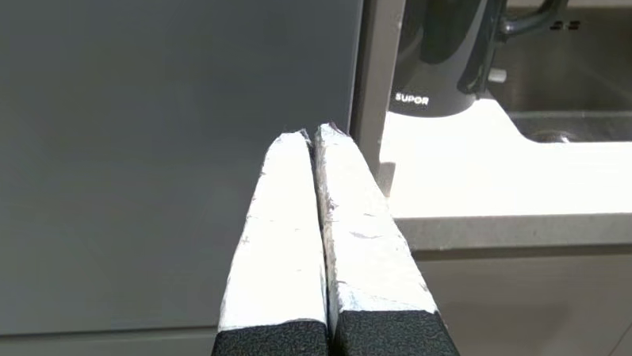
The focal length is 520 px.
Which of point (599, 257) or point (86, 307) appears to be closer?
point (86, 307)

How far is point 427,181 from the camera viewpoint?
472 mm

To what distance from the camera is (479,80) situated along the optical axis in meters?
0.534

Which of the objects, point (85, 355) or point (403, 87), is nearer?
point (85, 355)

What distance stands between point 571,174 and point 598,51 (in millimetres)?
520

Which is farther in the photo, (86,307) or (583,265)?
(583,265)

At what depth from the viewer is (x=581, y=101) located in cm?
96.7

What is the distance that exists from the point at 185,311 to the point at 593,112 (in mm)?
869

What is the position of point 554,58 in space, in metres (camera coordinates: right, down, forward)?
(0.395, -0.201, 0.904)

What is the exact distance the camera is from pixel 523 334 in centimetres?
57.8

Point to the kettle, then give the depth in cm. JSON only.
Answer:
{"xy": [453, 18], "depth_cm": 47.2}

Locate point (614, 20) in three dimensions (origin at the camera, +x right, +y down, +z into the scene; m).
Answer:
(0.476, -0.254, 0.877)

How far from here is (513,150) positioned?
51.9 cm

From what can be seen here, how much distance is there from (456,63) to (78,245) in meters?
0.371

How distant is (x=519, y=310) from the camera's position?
54.7cm

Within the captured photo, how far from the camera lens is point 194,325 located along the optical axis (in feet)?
1.302

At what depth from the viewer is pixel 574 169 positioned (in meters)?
0.503

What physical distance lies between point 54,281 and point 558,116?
892mm
